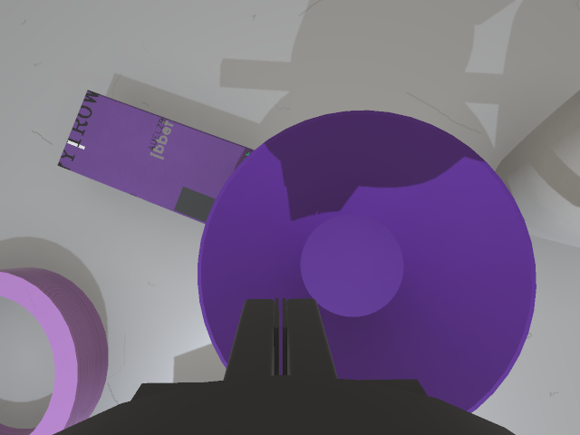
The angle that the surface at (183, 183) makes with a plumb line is 90°.
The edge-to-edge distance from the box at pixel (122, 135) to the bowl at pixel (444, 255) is 1.7 cm.
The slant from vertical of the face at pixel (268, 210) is 38°.
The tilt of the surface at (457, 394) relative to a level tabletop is 54°.
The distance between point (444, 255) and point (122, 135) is 15.9 cm.
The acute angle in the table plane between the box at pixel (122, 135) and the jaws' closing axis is 21°.
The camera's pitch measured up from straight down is 7°.
